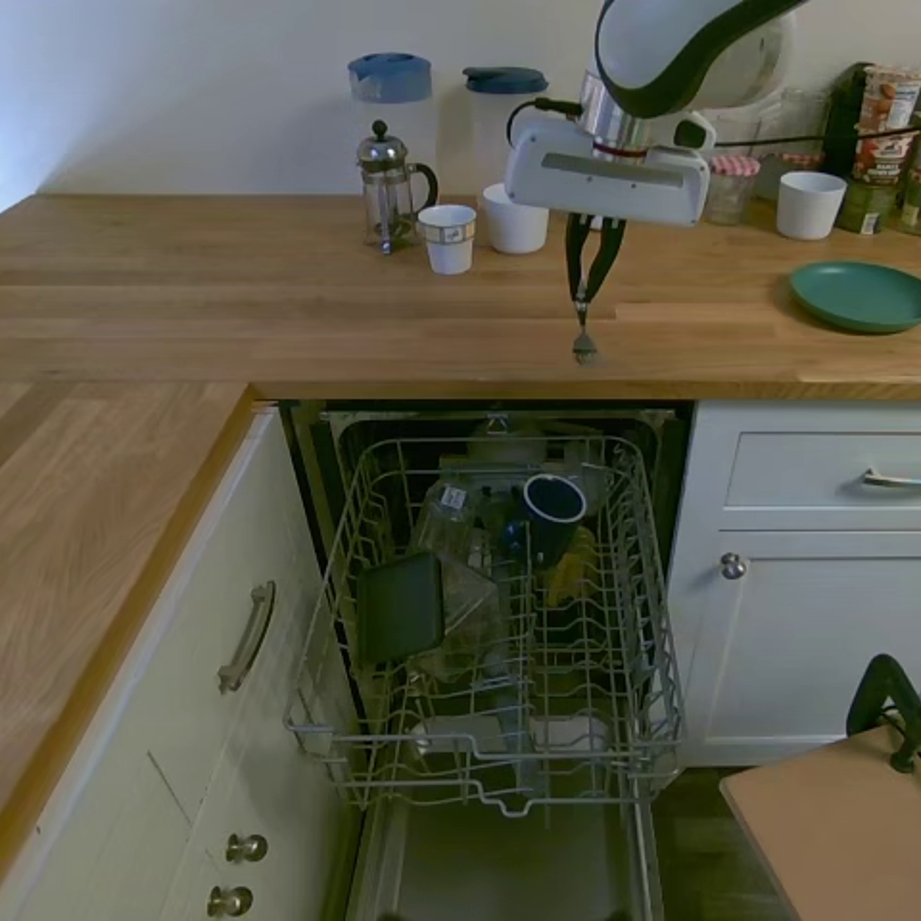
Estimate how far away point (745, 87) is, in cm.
60.2
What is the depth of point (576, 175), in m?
0.73
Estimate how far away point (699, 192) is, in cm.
74.8
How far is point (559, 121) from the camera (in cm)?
71.4
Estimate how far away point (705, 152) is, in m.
0.71
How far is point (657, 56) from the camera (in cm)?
53.6
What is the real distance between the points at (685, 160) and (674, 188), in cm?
3.2
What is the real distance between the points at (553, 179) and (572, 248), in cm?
7.7
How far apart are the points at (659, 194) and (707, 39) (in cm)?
23.4
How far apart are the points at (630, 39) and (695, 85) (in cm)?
5.8
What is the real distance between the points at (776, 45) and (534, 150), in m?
0.23
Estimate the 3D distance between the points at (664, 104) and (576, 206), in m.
0.20
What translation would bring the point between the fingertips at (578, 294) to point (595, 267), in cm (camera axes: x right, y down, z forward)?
1.6, -2.2, -3.0
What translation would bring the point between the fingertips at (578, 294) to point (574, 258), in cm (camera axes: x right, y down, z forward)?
-0.7, -3.0, -3.9
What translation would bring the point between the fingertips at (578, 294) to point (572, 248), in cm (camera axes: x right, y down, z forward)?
-0.9, -3.8, -4.5
